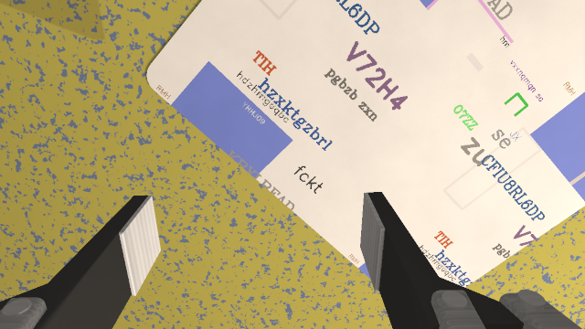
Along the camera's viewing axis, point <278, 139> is 29.3 centimeters out.
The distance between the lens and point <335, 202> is 31.3 centimeters.
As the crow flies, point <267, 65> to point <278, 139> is 5.8 centimeters.
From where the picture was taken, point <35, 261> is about 34.3 centimeters away.
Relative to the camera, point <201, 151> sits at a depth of 29.9 centimeters.
